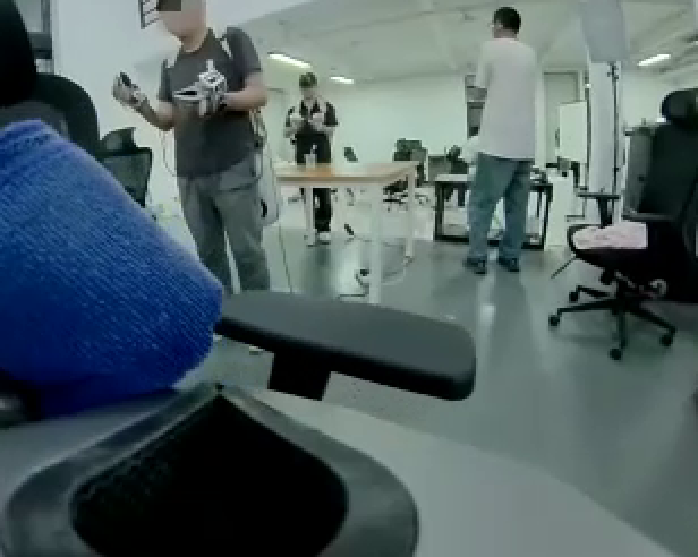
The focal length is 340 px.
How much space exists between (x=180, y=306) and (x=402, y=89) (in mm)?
7583

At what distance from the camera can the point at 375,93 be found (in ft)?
21.81

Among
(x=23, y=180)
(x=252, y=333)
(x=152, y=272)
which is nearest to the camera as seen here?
(x=23, y=180)

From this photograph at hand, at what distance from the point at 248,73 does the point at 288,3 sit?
8.031ft

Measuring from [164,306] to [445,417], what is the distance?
1.39m

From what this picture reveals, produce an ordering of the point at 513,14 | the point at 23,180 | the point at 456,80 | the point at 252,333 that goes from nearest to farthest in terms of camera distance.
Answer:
the point at 23,180 → the point at 252,333 → the point at 513,14 → the point at 456,80

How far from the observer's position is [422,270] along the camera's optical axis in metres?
2.63

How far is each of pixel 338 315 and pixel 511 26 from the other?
2.58 m

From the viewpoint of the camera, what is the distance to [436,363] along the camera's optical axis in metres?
0.26

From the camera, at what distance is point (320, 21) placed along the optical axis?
336.2cm

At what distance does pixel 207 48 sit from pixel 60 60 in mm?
3519

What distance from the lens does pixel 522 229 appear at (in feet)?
8.20

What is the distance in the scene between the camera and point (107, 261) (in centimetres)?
6.8

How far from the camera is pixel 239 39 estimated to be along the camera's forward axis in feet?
4.03

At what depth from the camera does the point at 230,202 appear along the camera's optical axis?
1.42 m

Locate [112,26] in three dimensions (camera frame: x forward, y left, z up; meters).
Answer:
(3.065, 2.984, 3.438)

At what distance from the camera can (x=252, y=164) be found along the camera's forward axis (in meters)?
1.41

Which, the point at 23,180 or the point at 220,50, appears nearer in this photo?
the point at 23,180

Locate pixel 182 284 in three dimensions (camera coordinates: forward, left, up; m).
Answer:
(0.085, 0.044, -0.003)

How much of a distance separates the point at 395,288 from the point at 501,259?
2.932ft

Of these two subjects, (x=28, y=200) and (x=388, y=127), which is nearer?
(x=28, y=200)

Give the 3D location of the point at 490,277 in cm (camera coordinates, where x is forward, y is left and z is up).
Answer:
(250.5, -99.0, -0.9)

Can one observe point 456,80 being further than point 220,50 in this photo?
Yes
